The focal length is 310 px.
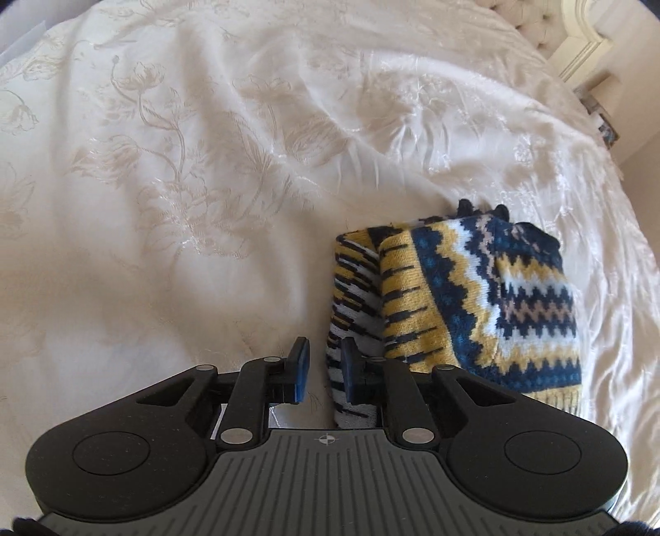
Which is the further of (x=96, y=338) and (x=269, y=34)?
(x=269, y=34)

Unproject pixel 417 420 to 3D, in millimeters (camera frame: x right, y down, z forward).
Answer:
(21, 34, 64)

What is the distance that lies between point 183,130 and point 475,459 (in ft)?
0.834

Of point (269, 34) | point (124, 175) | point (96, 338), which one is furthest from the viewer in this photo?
point (269, 34)

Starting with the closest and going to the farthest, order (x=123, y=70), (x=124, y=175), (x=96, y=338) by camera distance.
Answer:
(x=96, y=338) < (x=124, y=175) < (x=123, y=70)

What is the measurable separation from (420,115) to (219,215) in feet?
0.795

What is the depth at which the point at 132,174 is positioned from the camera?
0.557ft

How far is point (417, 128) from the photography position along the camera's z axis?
0.271m

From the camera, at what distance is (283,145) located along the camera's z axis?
0.221 meters

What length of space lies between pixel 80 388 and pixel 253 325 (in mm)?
104

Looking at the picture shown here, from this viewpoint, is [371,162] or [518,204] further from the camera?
[518,204]

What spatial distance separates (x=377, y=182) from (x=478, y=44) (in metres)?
0.890

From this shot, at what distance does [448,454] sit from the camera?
0.167 ft

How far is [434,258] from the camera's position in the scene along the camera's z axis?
17.3 cm

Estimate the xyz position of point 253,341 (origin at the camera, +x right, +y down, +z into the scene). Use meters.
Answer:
(-0.039, 0.035, 0.159)

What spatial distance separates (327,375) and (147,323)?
10.3 centimetres

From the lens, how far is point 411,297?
0.527 ft

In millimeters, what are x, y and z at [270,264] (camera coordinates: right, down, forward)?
(-33, -7, 180)

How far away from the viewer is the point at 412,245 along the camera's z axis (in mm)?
172

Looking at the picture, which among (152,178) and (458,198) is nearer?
(152,178)

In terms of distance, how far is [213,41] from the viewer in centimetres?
25.2

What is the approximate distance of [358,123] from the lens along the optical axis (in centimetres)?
26.2

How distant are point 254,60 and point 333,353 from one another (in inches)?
11.95
